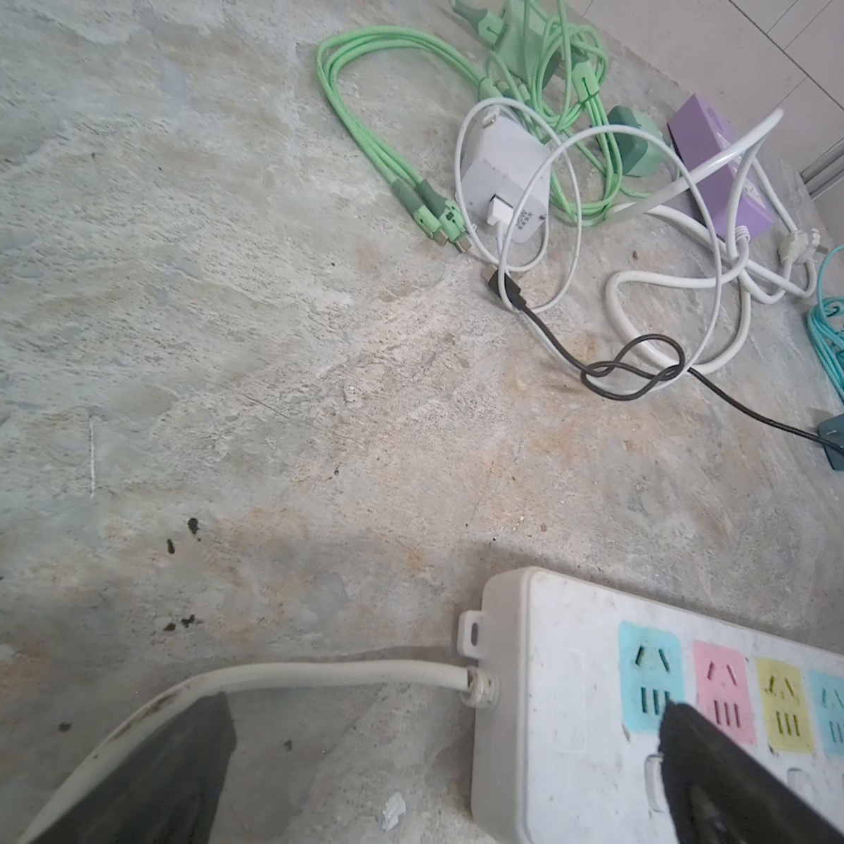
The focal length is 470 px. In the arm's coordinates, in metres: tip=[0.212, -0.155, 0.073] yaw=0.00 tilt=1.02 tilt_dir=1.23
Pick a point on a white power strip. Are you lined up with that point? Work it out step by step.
White power strip: at (591, 655)
Spot straight below the gripper: (333, 716)
Gap right in the image ≈ 0.082 m
Gap up in the image ≈ 0.017 m
Image right, in the arm's axes = (cos(yaw), sin(yaw)) = (cos(0.00), sin(0.00)) = (1.000, 0.000)
Image up, in the arm's axes = (-sin(yaw), cos(yaw)) = (0.000, 1.000)
Move = gap right * image right + gap up * image up = 0.082 * (1.000, 0.000) + 0.017 * (0.000, 1.000) = (0.082, 0.017) m
Target = tip + move = (0.212, -0.155) + (0.082, 0.017) = (0.294, -0.138) m
Length of the move = sqrt(0.082^2 + 0.017^2) = 0.084 m
Lined up (within 0.02 m)? 0.084 >= 0.02, so no
